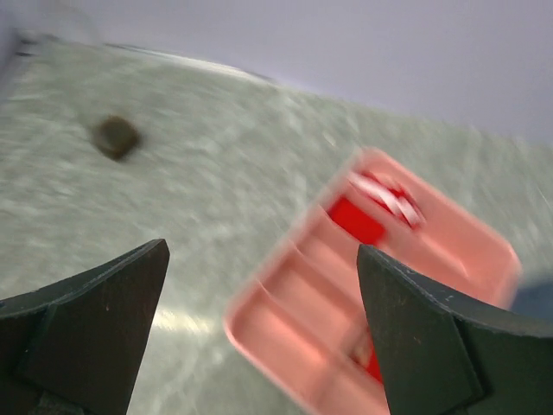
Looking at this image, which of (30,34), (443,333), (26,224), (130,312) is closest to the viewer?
(443,333)

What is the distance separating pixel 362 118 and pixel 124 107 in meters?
0.394

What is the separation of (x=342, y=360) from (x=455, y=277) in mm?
188

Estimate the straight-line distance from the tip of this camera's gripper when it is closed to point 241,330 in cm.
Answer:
28.2

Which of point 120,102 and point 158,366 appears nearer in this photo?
point 158,366

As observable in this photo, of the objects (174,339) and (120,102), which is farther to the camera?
(120,102)

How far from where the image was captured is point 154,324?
40.1 cm

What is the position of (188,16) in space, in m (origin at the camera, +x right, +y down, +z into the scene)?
(-0.134, -0.298, 0.518)

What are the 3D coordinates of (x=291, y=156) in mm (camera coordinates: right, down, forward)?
(26, -85, 535)

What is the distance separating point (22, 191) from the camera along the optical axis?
450 millimetres

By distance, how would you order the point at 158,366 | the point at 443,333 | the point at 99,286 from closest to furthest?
the point at 443,333, the point at 99,286, the point at 158,366

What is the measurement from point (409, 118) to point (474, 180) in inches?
6.02

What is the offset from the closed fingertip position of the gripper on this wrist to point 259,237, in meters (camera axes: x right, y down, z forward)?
(-0.016, 0.020, 0.319)

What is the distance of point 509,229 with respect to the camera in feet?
1.746

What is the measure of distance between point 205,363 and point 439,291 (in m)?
0.362

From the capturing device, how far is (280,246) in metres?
0.466

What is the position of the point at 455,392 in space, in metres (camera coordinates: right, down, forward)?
(0.037, 0.037, 0.068)

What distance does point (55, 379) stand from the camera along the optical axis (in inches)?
2.97

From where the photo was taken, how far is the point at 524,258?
1.681ft

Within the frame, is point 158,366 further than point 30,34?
No

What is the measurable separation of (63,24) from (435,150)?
2.203 feet

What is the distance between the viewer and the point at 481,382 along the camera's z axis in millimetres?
61

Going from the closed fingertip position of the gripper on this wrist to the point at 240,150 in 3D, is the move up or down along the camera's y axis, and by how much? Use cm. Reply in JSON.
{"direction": "up", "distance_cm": 11.0}

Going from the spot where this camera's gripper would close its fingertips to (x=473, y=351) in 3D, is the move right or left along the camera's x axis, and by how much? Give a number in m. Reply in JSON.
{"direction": "right", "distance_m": 0.042}

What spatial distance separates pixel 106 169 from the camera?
480 millimetres

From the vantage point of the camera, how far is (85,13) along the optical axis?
54.2cm

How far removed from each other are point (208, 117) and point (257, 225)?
202 millimetres
